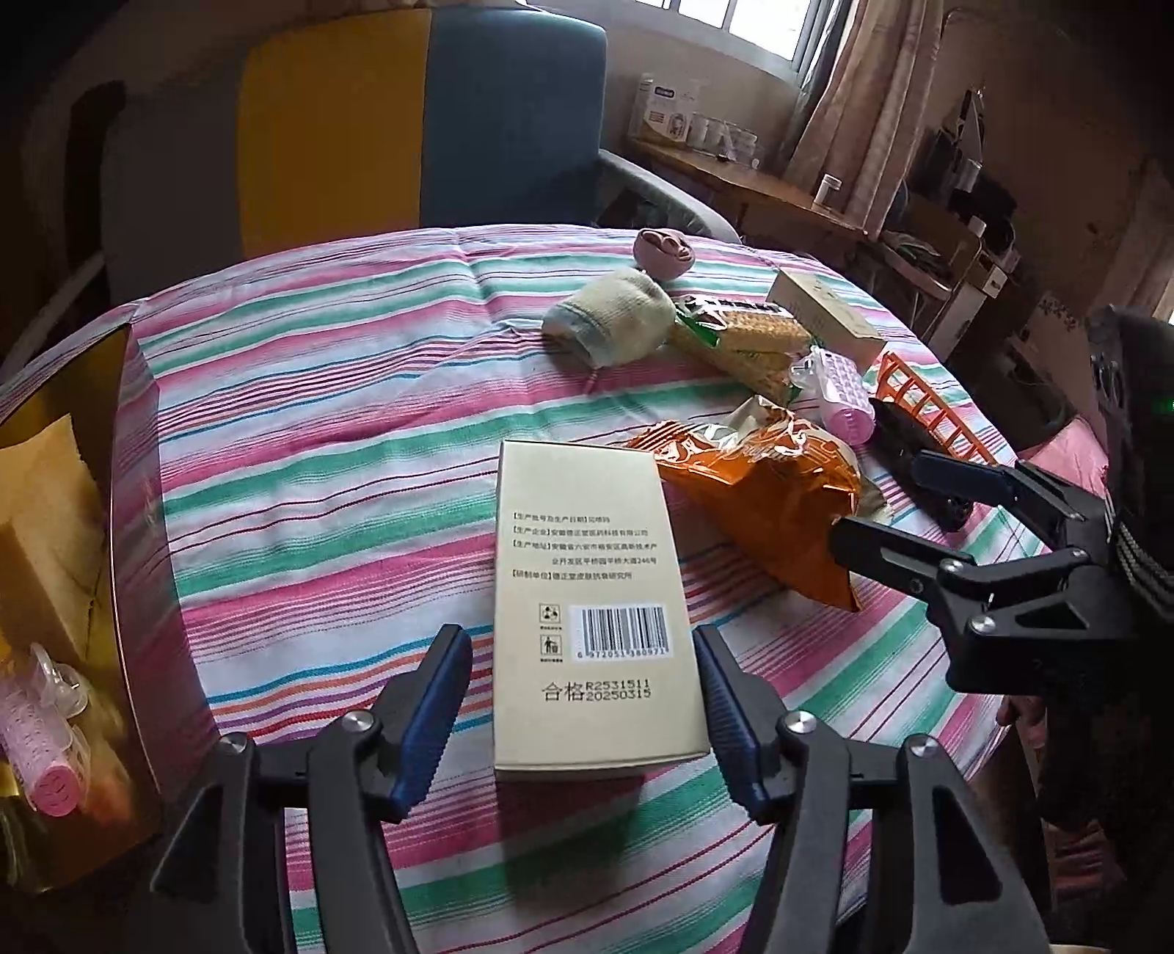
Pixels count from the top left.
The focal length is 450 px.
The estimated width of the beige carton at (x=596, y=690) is 0.048 m.
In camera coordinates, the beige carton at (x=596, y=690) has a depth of 0.096 m.
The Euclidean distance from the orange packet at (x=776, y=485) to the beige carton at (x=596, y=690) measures 0.110 m.
